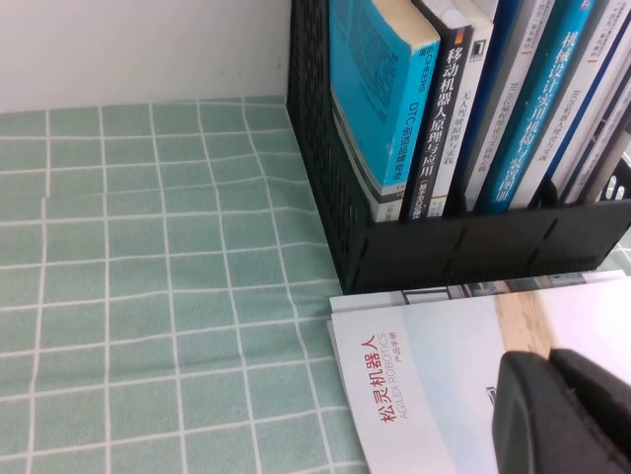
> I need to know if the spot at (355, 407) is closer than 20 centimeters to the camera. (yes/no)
No
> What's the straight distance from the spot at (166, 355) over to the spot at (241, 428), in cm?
Roughly 8.1 centimeters
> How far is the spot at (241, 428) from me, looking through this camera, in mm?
Roughly 426 millimeters
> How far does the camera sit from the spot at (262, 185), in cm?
Roughly 59.0 centimeters
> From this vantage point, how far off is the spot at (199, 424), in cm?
Roughly 42.3 centimeters
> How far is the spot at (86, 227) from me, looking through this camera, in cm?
Roughly 52.6 centimeters
